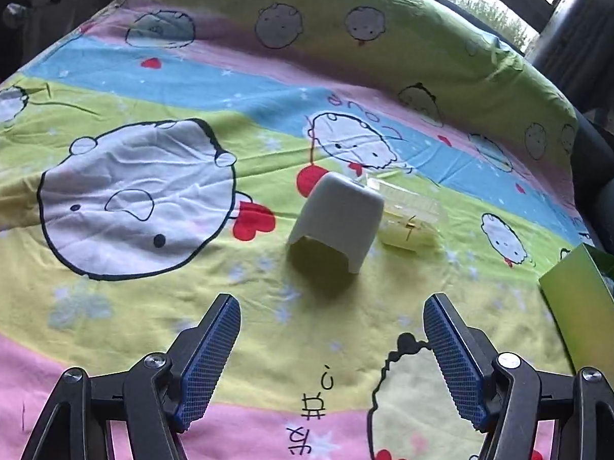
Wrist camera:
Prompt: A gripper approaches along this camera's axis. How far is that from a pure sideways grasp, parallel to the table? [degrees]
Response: 47

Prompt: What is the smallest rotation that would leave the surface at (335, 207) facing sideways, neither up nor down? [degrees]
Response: 33

